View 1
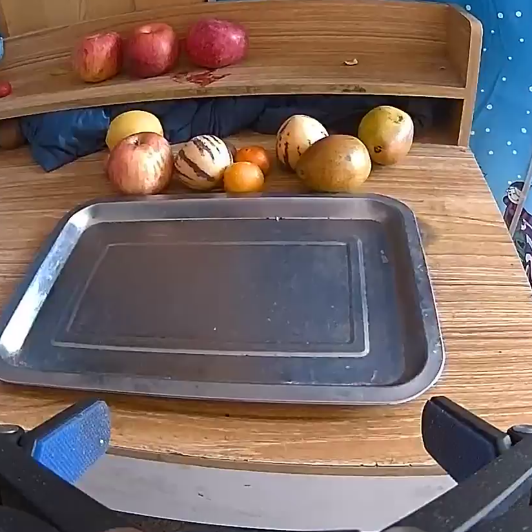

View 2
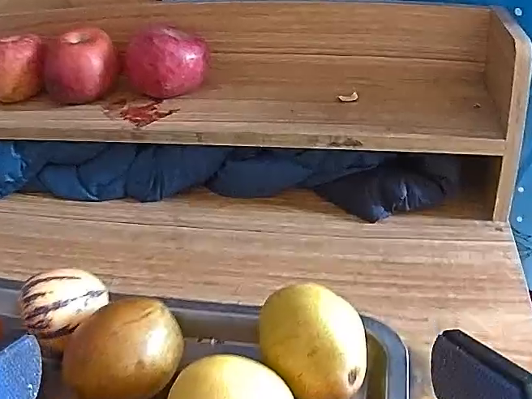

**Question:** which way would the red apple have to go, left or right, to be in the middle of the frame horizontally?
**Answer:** right

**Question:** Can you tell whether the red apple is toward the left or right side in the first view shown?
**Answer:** left

